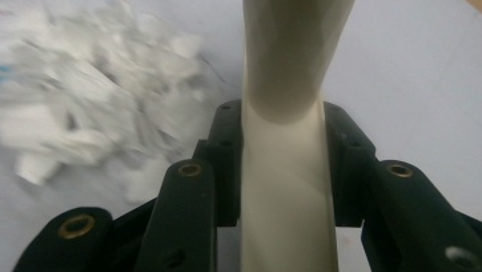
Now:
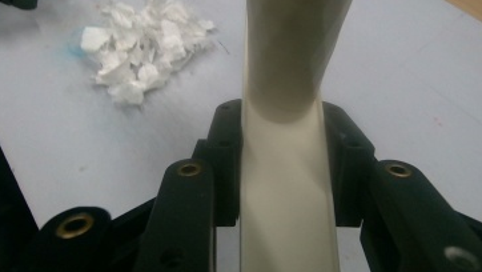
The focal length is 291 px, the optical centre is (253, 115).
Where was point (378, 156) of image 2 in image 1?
hidden
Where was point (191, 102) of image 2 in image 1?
hidden
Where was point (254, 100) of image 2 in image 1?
moved
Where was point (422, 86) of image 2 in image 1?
[462, 114]
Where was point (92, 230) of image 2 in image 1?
on the gripper
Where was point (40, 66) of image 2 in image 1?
out of view
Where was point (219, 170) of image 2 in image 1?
on the gripper
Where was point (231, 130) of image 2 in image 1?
on the gripper
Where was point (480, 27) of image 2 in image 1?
out of view
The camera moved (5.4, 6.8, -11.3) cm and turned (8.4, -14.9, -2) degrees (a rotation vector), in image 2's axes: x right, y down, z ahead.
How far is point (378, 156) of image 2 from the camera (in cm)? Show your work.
Same point in image 1: hidden, so can't triangulate
Depth by eye ~ 24.7 cm
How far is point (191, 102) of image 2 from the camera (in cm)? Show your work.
Same point in image 1: hidden, so can't triangulate
Depth by eye ~ 26.1 cm
